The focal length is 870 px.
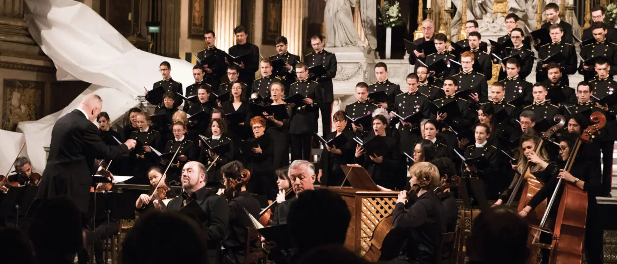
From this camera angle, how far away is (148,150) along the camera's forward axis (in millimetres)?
9068

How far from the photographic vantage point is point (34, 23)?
42.2ft

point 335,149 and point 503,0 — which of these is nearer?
point 335,149

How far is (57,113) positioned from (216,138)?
4.39m

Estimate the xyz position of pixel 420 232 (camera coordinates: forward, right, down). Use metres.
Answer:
(5.13, 0.66, 0.60)

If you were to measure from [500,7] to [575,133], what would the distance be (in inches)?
231

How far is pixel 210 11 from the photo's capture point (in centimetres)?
1719

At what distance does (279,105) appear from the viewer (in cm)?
887

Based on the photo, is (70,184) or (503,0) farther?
(503,0)

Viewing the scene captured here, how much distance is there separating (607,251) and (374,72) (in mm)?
5803

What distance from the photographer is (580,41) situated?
8.82 m

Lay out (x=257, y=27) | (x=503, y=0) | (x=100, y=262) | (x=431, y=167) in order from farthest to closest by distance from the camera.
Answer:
1. (x=257, y=27)
2. (x=503, y=0)
3. (x=100, y=262)
4. (x=431, y=167)

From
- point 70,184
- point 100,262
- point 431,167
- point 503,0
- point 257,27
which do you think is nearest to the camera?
point 431,167

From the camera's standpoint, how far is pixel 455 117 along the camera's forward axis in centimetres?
849

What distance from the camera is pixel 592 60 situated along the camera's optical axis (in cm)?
828

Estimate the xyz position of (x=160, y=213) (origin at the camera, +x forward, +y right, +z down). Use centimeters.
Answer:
(250, -43, 24)

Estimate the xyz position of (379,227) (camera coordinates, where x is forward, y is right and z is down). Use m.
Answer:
(6.10, 0.50, 0.68)

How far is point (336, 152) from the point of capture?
8576mm

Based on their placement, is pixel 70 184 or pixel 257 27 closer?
pixel 70 184

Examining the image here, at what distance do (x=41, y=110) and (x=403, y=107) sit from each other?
6.33 m

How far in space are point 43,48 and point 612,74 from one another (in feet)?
26.6

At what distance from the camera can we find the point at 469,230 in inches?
282

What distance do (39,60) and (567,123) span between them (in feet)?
26.8
